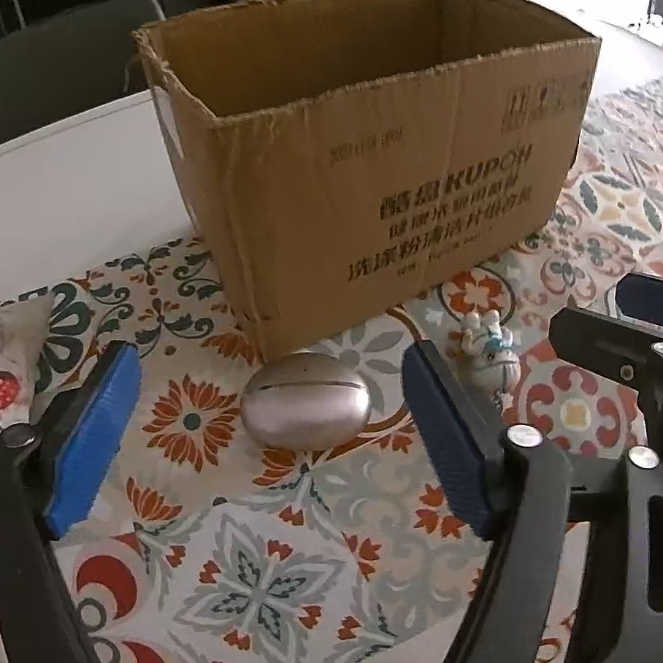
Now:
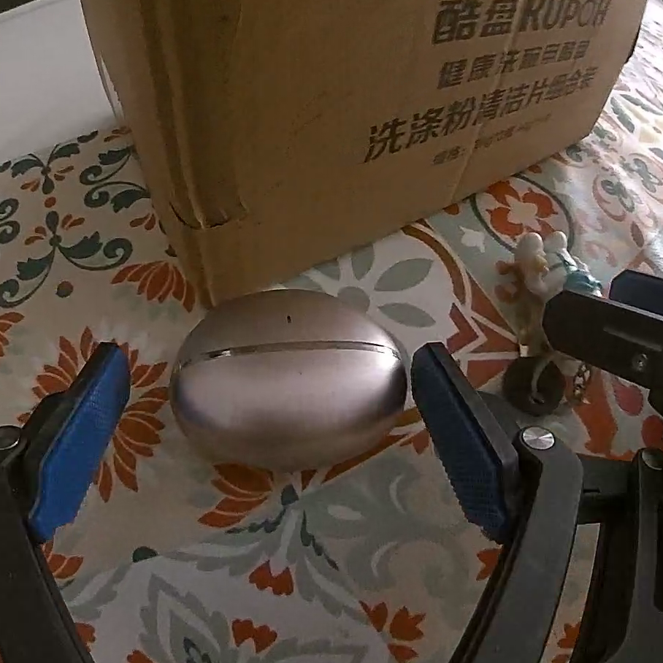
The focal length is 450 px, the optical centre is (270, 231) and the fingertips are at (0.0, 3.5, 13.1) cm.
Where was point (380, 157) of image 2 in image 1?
[359, 277]
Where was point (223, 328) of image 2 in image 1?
[270, 374]
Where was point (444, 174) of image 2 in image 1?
[410, 278]
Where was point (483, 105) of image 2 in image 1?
[427, 238]
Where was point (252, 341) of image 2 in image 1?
[285, 381]
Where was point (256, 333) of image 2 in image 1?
[287, 377]
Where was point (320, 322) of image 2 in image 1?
[323, 371]
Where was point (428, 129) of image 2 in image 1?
[388, 259]
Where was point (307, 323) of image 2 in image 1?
[316, 371]
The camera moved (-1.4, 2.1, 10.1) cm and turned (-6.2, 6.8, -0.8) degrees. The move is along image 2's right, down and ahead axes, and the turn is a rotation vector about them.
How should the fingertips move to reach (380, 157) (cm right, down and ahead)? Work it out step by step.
Same point in image 1: (359, 277)
Lens distortion: small
Corrected for the turn = (359, 277) rotated by (6.2, -6.8, 0.8) degrees = (304, 229)
Parallax in x = 304 - 380 = -76 px
Pixels from centre = 304 - 270 = 34 px
Depth = (focal length × move right - pixels from centre × move ahead) / parallax = (450 × (-1.4) - 34 × 10.1) / (-76) = (-630 - 343.4) / (-76) = -973.4 / (-76) = 12.8 cm
Right of the camera = (x - centre x) × depth / focal length = (380 - 270) × 12.8 / 450 = 3.1 cm
Down from the camera = (y - centre y) × depth / focal length = (157 - 231) × 12.8 / 450 = -2.1 cm
Offset = (right, down, depth) - fingertips = (3.1, -2.1, 12.8) - (0.0, 3.5, 13.1) = (3.1, -5.6, -0.3) cm
Between the fingers? no
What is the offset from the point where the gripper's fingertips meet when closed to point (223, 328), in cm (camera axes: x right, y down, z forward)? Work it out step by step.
Same point in image 1: (270, 374)
Lens distortion: small
Corrected for the turn = (270, 374) rotated by (6.2, -6.8, 0.8) degrees = (215, 322)
Parallax in x = 215 - 223 = -8 px, too small to triangulate
Depth by eye ≈ 11.6 cm
Right of the camera = (x - centre x) × depth / focal length = (223 - 270) × 11.6 / 450 = -1.2 cm
Down from the camera = (y - centre y) × depth / focal length = (328 - 231) × 11.6 / 450 = 2.5 cm
Offset = (right, down, depth) - fingertips = (-1.2, 2.5, 11.6) - (0.0, 3.5, 13.1) = (-1.2, -1.0, -1.5) cm
Between the fingers? maybe
